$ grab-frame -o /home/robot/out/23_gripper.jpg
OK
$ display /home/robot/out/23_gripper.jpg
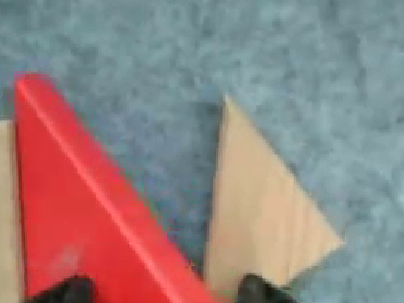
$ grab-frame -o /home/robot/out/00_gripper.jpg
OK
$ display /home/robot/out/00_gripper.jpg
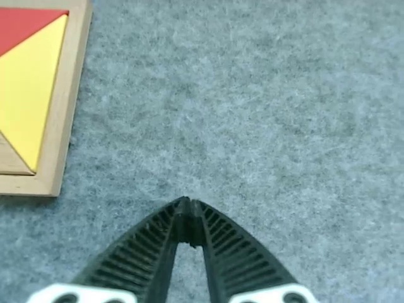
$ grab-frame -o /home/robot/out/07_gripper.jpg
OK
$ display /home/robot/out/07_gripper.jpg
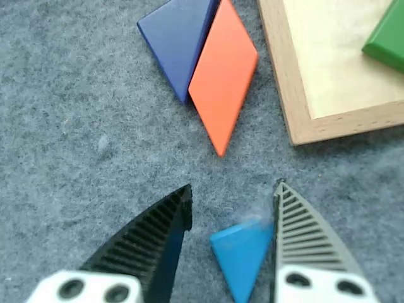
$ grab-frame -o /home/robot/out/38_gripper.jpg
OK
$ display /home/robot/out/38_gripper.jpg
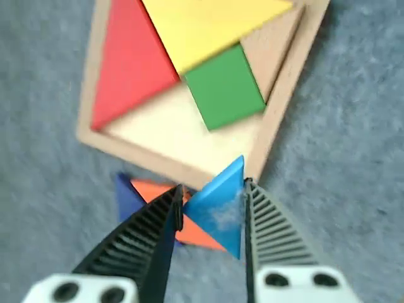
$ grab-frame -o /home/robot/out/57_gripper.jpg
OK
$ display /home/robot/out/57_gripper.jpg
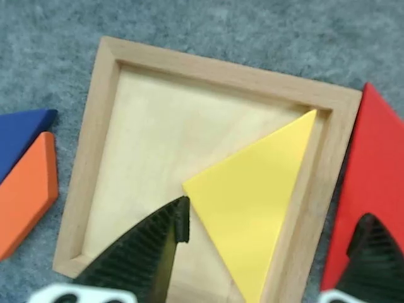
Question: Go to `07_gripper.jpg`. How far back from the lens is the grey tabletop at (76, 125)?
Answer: The z-distance from the camera to the grey tabletop at (76, 125) is 5.7 inches.

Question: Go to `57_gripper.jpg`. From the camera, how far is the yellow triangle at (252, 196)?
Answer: The yellow triangle at (252, 196) is at a depth of 5.0 inches.

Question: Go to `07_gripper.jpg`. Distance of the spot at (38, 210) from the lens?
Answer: The camera is separated from the spot at (38, 210) by 5.7 inches.

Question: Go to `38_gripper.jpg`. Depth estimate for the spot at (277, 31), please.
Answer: The spot at (277, 31) sits 5.7 inches from the camera.

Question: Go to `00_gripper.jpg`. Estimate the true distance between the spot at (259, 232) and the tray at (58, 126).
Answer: A string stretched from the spot at (259, 232) to the tray at (58, 126) would measure 4.6 inches.

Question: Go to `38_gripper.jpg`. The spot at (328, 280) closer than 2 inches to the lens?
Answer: no

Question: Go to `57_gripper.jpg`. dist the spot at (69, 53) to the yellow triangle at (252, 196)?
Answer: The distance separating the spot at (69, 53) and the yellow triangle at (252, 196) is roughly 4.6 inches.

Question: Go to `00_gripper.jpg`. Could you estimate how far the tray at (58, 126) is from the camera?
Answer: From where the picture was taken, the tray at (58, 126) is about 5.8 inches away.

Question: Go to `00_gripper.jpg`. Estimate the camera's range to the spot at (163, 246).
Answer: Relative to the camera, the spot at (163, 246) sits at a depth of 3.7 inches.

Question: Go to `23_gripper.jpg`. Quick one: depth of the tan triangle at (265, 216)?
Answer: The distance between the lens and the tan triangle at (265, 216) is 4.8 inches.

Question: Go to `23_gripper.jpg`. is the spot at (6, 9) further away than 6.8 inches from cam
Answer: no

